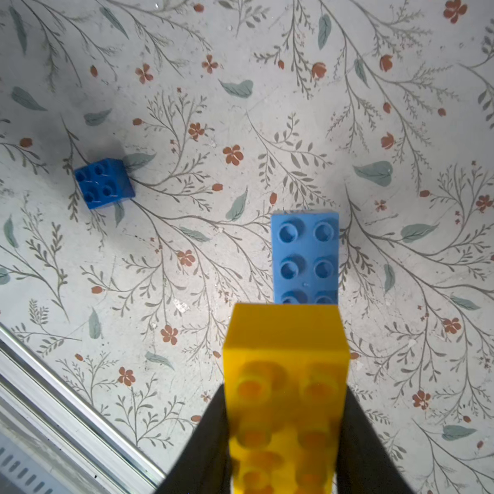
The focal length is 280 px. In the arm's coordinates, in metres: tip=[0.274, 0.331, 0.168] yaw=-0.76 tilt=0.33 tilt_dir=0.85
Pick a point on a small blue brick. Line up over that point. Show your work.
Small blue brick: at (305, 234)
Going straight down, the gripper lands at: (288, 399)
Offset right in the picture ~ 0.007 m
Offset up in the picture ~ 0.049 m
Picture right, in the arm's axes = (cos(yaw), sin(yaw)) = (cos(-0.76), sin(-0.76)) = (0.725, -0.689)
Picture up, in the arm's axes = (-sin(yaw), cos(yaw)) = (0.689, 0.725)
Move = offset right * picture right + offset up * picture up = 0.007 * (0.725, -0.689) + 0.049 * (0.689, 0.725) = (0.039, 0.031) m
Target = tip + move = (0.274, 0.331) + (0.039, 0.031) = (0.313, 0.362) m
Distance to move = sqrt(0.039**2 + 0.031**2) = 0.050 m
Lined up before moving (within 0.02 m)? 0.050 >= 0.02, so no
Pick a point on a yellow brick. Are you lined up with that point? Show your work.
Yellow brick: at (286, 350)
Going straight down, the gripper lands at: (288, 399)
Offset right in the picture ~ 0.000 m
Offset up in the picture ~ 0.028 m
Picture right, in the arm's axes = (cos(yaw), sin(yaw)) = (cos(-0.76), sin(-0.76)) = (0.725, -0.689)
Picture up, in the arm's axes = (-sin(yaw), cos(yaw)) = (0.689, 0.725)
Move = offset right * picture right + offset up * picture up = 0.000 * (0.725, -0.689) + 0.028 * (0.689, 0.725) = (0.019, 0.020) m
Target = tip + move = (0.274, 0.331) + (0.019, 0.020) = (0.293, 0.351) m
Distance to move = sqrt(0.019**2 + 0.020**2) = 0.028 m
Lined up (within 0.02 m)? 0.028 >= 0.02, so no
